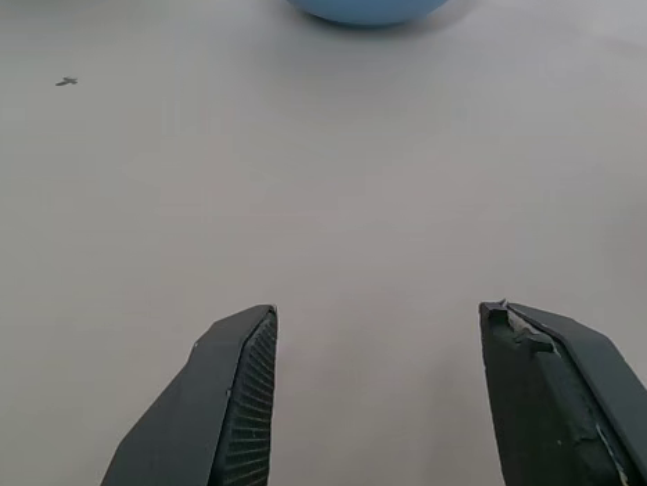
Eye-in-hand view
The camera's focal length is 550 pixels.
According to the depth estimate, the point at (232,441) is 0.064m from the camera.
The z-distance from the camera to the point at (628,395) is 0.064m.
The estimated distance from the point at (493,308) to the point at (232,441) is 0.053m.
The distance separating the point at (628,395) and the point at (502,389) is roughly 0.024m.
